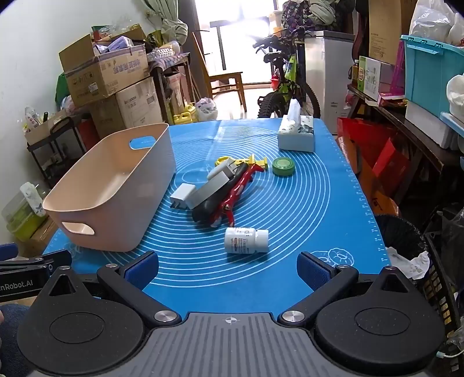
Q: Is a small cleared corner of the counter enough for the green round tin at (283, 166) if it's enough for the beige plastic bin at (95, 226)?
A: yes
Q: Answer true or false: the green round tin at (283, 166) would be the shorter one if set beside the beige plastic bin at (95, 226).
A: true
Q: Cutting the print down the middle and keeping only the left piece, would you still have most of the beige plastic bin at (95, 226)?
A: yes
